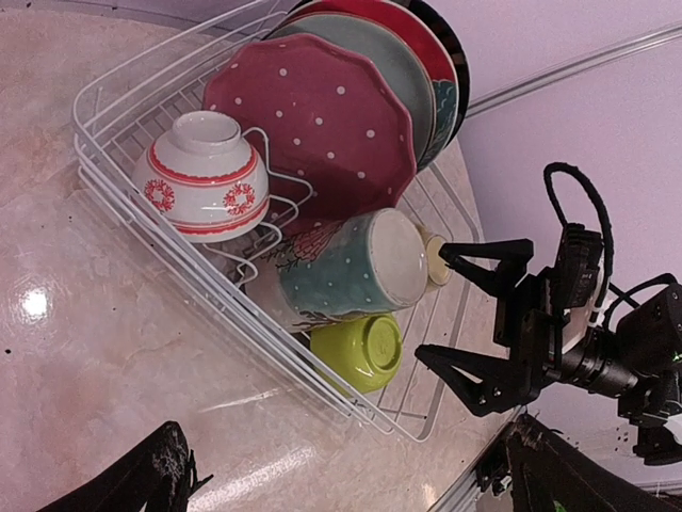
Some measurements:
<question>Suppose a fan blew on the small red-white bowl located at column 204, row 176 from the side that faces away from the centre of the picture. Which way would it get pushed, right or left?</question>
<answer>right</answer>
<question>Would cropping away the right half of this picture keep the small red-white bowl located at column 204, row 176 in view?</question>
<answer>yes</answer>
